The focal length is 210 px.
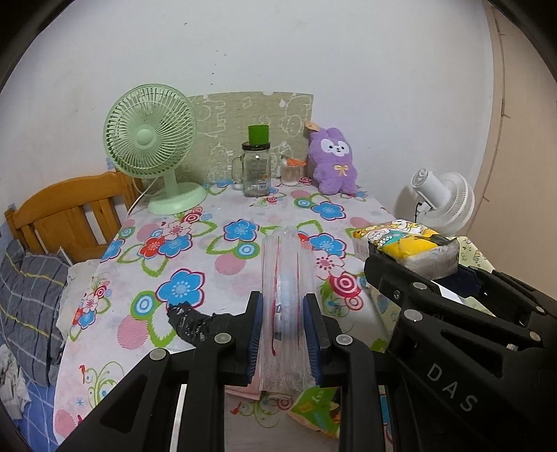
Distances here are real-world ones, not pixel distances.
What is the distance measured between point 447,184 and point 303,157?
0.593 m

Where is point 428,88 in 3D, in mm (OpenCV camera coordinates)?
(594, -621, 530)

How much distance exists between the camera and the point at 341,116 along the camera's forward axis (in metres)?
0.593

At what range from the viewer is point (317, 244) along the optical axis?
406 millimetres

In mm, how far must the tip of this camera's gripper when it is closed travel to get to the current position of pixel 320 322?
46

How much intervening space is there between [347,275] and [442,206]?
626mm

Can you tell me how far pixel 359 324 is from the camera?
0.875 feet

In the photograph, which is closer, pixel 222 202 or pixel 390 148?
pixel 222 202

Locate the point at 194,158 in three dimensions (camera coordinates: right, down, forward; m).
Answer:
(-0.267, -0.262, 0.589)

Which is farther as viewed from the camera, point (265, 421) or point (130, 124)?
point (130, 124)

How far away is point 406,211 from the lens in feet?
2.920

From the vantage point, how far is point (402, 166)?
2.434 feet

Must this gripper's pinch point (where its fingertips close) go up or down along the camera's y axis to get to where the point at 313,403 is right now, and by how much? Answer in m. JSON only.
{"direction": "down", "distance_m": 0.122}

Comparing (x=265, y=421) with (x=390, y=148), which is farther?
(x=390, y=148)

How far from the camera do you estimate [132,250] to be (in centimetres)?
37.3

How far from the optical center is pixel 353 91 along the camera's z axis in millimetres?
541

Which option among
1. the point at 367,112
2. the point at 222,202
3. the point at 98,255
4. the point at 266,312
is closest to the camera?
the point at 266,312

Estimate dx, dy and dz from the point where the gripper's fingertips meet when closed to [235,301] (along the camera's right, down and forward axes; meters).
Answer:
(-0.064, 0.050, 0.165)

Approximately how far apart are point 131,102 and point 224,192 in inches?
14.41

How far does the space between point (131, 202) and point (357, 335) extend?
28.28 inches

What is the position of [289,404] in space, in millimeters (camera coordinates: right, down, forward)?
(9, 175, 183)

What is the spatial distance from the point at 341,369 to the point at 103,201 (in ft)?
2.679

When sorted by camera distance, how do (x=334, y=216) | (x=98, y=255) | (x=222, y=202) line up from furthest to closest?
(x=98, y=255), (x=222, y=202), (x=334, y=216)

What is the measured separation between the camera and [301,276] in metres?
0.125

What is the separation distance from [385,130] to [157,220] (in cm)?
79.5

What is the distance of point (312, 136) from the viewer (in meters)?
0.590

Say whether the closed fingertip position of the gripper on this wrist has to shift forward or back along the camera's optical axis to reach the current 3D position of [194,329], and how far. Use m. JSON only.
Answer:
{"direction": "forward", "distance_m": 0.096}
